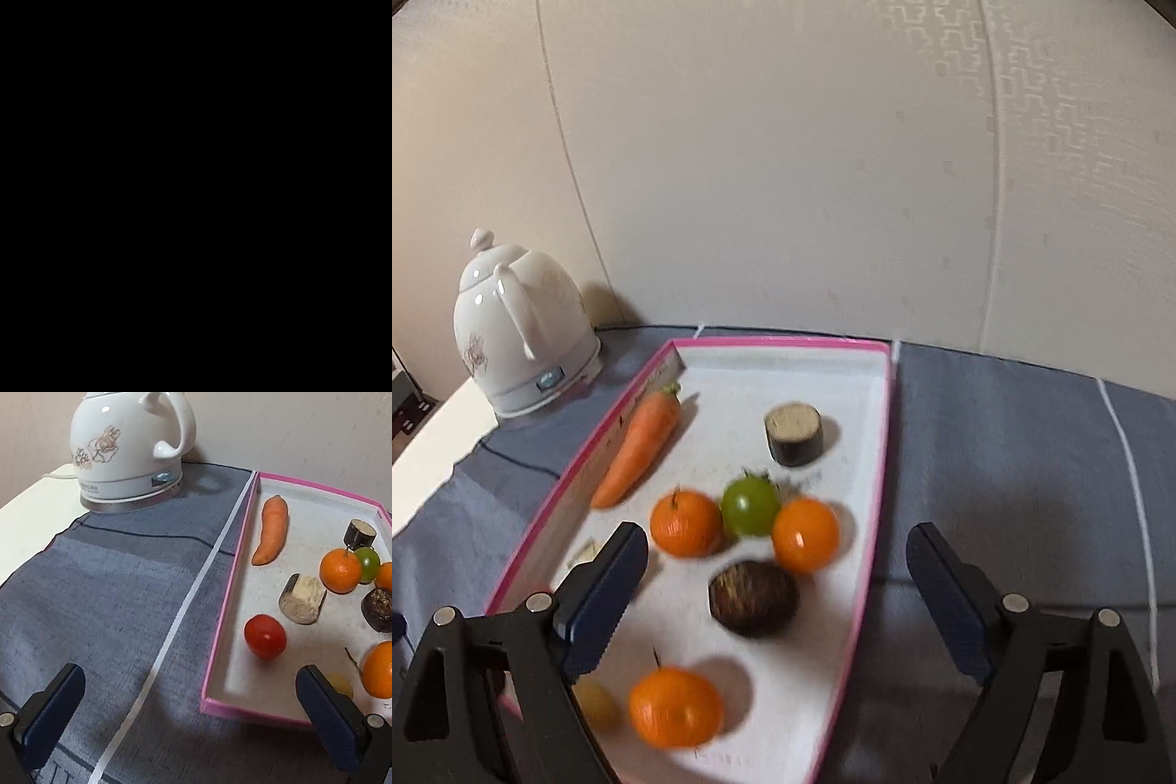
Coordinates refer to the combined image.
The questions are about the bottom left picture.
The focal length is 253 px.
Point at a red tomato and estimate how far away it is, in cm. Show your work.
Location: (265, 637)
Endpoints: (250, 651), (279, 623)
Size in the image = √((279 − 250)² + (651 − 623)²) = 40 px
Physical size ≈ 2.6 cm
Distance = focal length × physical size ÷ size in the image = 253 × 2.6 ÷ 40 = 16.4 cm
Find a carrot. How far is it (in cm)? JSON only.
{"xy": [271, 535], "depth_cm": 22.8}
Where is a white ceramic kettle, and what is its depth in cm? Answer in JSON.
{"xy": [128, 439], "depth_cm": 23.7}
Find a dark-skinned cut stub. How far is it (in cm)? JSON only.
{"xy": [359, 534], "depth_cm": 22.1}
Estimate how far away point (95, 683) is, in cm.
15.4
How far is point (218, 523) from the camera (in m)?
0.267
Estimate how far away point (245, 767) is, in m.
0.118
